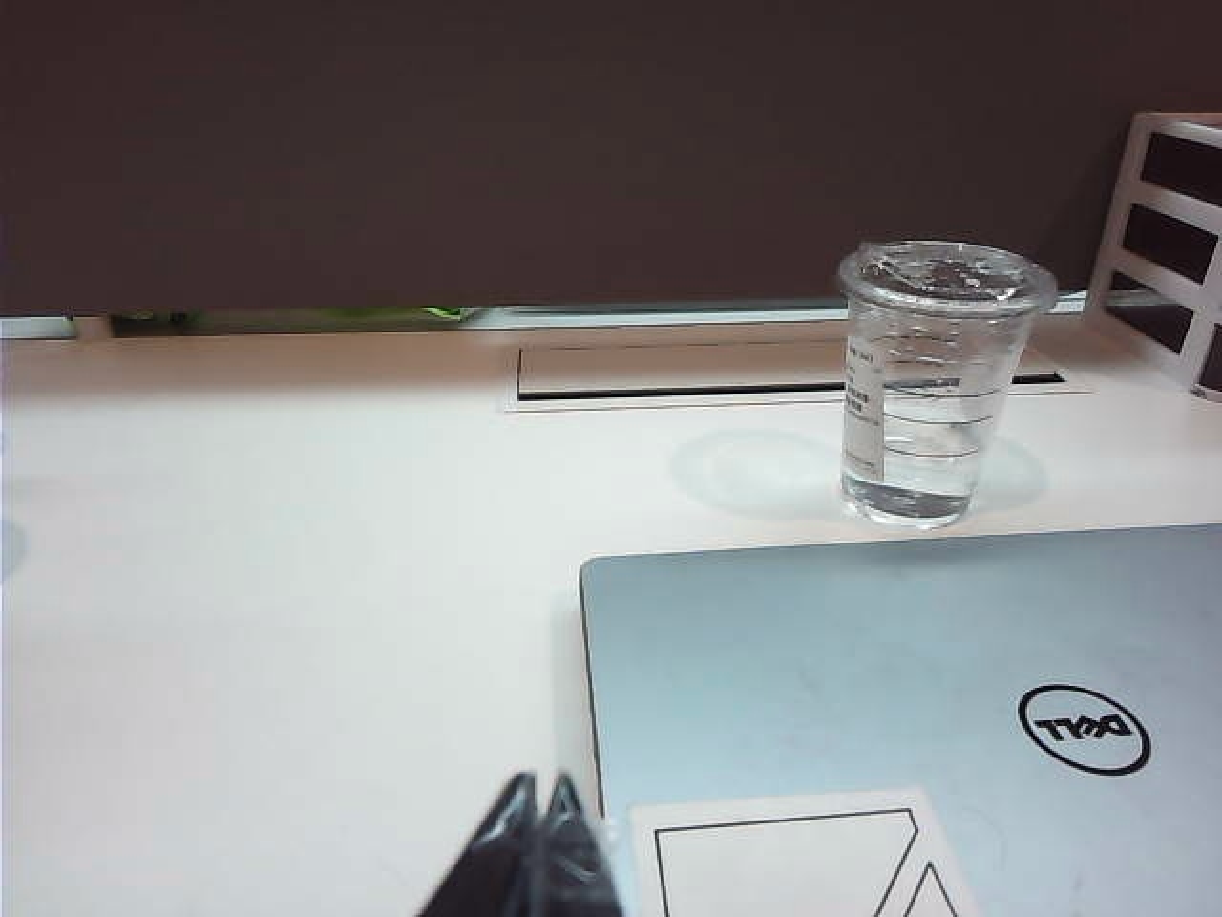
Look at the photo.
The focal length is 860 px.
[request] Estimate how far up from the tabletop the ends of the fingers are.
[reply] 15.6 cm
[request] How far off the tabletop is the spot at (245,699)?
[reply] 0.0 cm
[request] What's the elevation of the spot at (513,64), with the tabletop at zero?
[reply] 18.7 cm
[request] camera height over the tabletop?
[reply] 23.4 cm
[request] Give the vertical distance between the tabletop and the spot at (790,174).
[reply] 11.5 cm
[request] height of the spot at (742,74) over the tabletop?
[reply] 18.2 cm
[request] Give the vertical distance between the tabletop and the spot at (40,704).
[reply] 0.0 cm
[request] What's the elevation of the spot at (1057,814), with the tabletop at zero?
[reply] 2.1 cm
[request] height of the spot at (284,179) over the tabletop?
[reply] 11.3 cm
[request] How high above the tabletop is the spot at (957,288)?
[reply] 12.1 cm
